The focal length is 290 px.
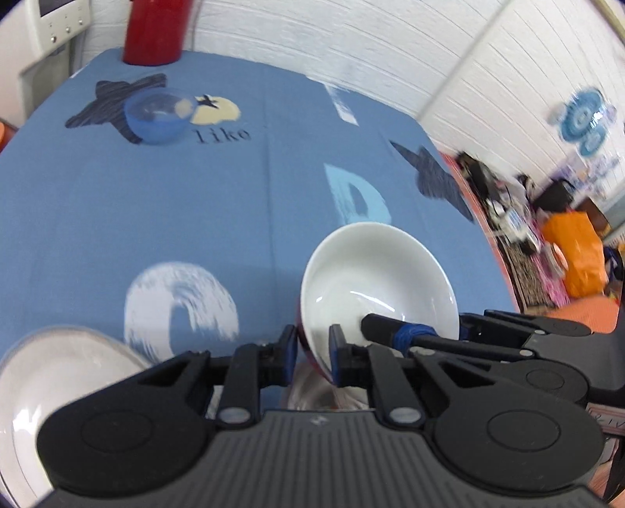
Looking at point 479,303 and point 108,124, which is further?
point 479,303

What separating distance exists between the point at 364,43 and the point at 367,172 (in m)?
0.40

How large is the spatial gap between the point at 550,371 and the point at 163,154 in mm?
407

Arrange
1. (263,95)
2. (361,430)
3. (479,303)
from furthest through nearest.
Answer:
(263,95) → (479,303) → (361,430)

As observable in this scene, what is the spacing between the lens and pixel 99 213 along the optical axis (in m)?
0.23

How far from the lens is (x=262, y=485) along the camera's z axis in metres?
0.04

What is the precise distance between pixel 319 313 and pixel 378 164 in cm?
39.7

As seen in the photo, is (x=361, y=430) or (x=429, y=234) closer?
(x=361, y=430)

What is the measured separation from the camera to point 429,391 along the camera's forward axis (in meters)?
0.08

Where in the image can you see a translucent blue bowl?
(158,117)

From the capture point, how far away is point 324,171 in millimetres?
420

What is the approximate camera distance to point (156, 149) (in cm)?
30.8

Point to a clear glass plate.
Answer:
(58, 390)

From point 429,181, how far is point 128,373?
585 millimetres

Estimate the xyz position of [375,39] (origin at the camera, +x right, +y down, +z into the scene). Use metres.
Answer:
(0.129, -0.545, 0.562)

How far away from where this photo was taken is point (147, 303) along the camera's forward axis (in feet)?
0.72

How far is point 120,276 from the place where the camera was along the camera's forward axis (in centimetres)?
21.7

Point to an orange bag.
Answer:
(577, 250)

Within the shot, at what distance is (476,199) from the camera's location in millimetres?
835

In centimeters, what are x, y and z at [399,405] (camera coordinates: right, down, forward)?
(1.9, 3.5, 6.3)
